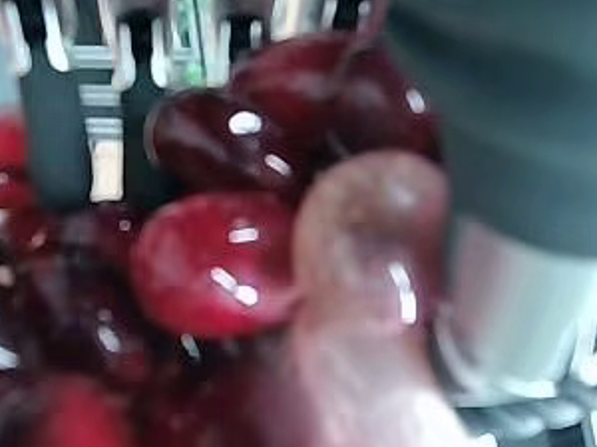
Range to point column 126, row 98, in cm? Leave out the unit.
12.7

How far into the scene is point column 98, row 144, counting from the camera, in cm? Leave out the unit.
12.8

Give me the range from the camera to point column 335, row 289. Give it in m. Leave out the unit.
0.088

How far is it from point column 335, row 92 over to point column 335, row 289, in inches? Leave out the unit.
1.4

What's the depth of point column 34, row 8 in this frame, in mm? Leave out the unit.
111

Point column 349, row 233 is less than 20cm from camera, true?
Yes.

